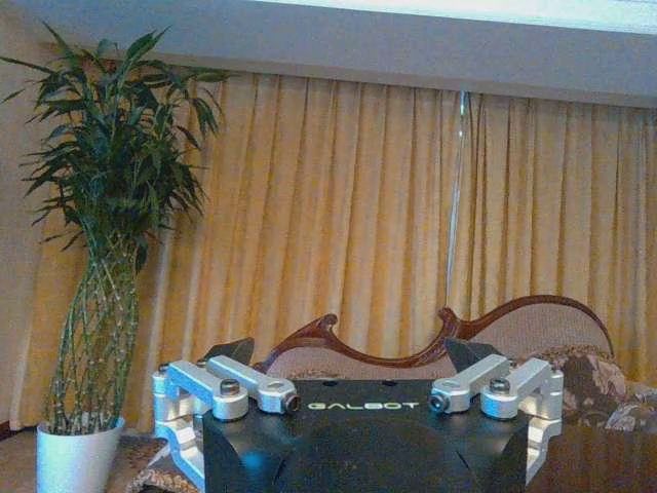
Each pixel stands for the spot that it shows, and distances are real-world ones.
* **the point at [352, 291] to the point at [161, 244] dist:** 1.19 m
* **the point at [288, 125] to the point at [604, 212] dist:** 2.06 m
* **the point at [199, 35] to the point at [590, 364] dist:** 2.41 m
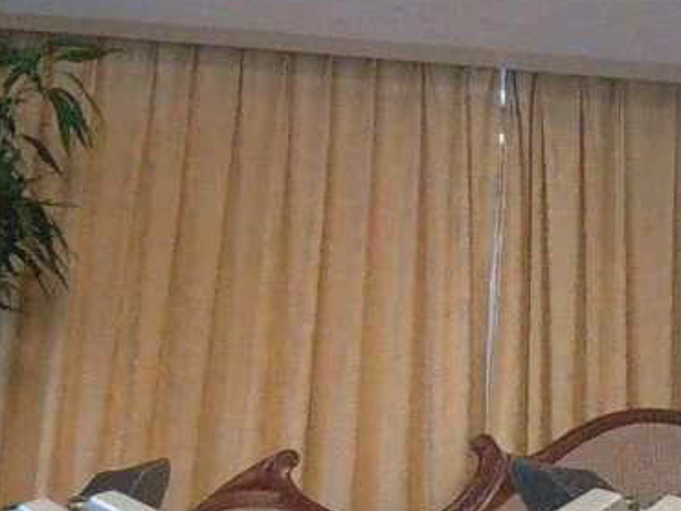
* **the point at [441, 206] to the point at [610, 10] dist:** 0.84 m
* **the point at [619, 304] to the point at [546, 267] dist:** 0.30 m
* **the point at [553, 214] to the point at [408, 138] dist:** 0.61 m
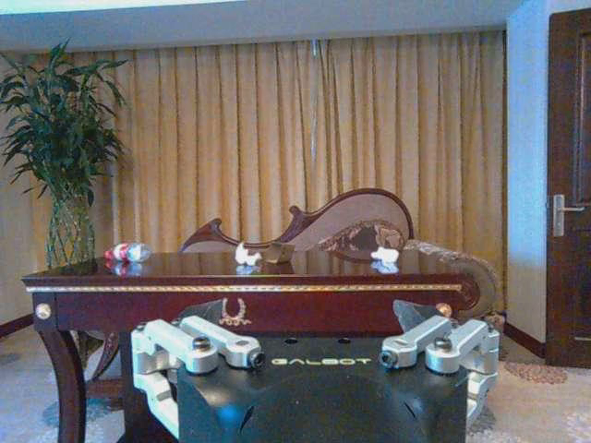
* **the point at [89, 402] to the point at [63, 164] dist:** 1.48 m
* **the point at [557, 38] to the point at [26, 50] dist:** 3.74 m
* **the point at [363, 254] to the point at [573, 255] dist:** 1.61 m
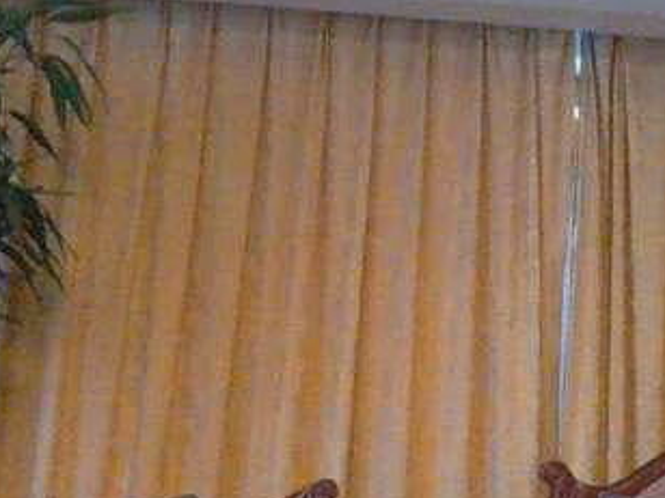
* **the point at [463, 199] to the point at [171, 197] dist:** 0.90 m
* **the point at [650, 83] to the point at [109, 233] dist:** 1.80 m
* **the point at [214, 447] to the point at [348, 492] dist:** 0.42 m
